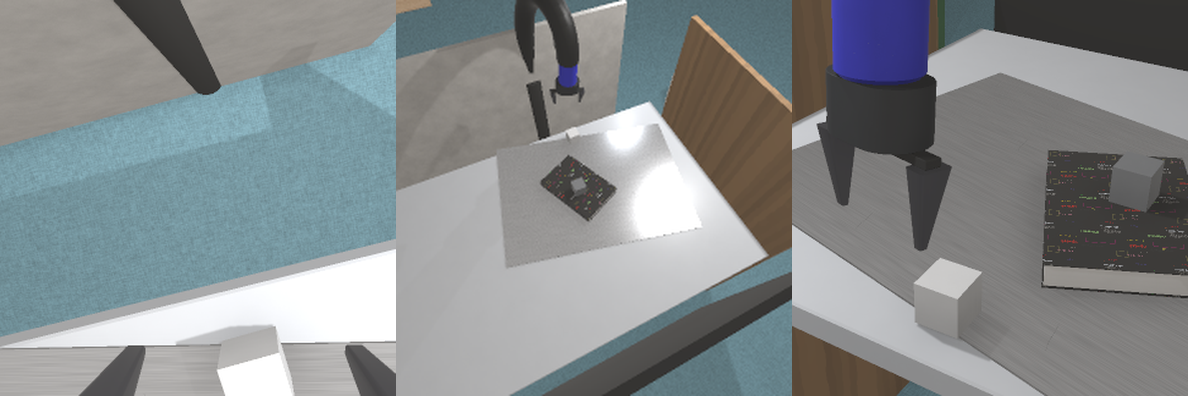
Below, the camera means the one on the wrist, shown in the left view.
For a straight-on approach to the cube at pixel (x=255, y=374), shift the end effector 9 mm right and 63 mm down.
Along where the gripper points, the separation between its tips and the cube at pixel (x=255, y=374) is 71 mm.
